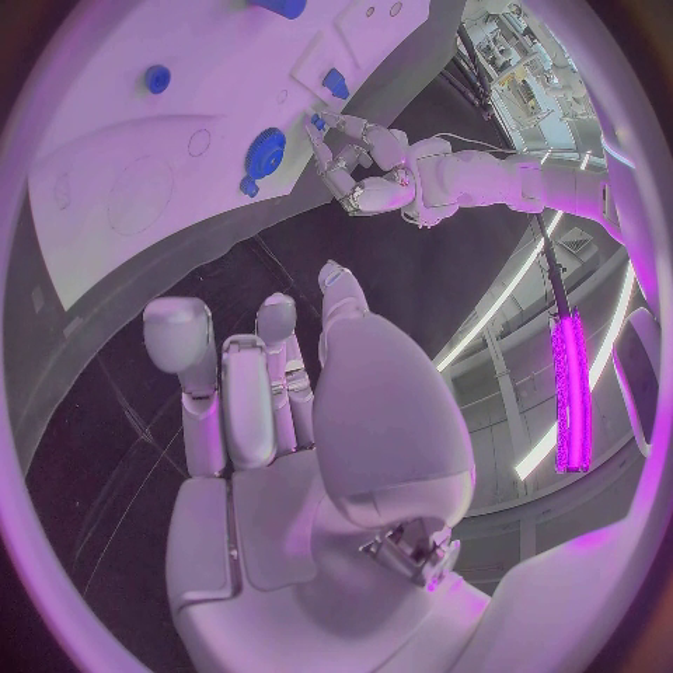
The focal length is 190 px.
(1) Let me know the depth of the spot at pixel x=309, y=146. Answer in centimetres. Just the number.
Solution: 27.0
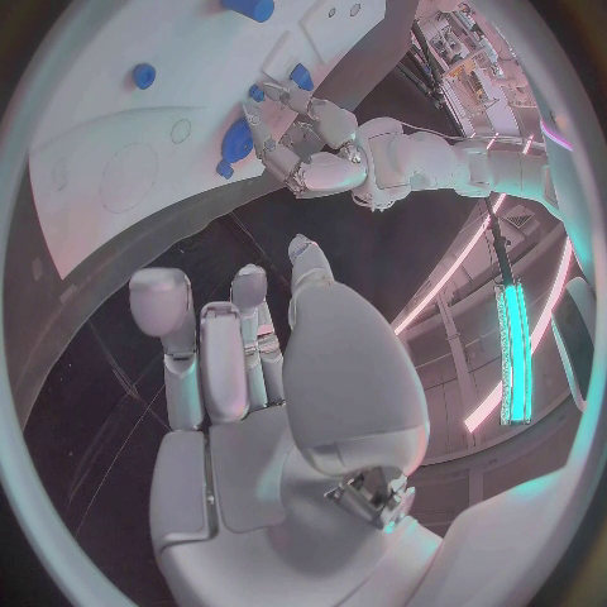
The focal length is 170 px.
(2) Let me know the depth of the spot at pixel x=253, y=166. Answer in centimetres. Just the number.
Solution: 30.8
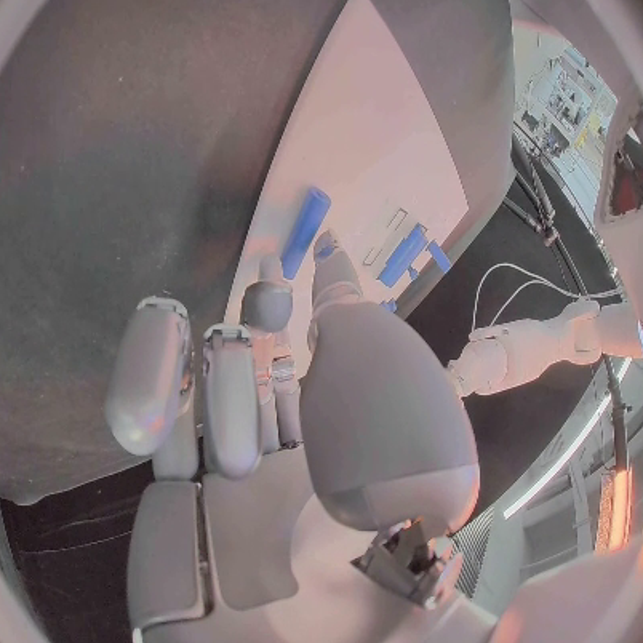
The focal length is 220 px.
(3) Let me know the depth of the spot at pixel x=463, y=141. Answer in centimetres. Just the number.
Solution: 17.4
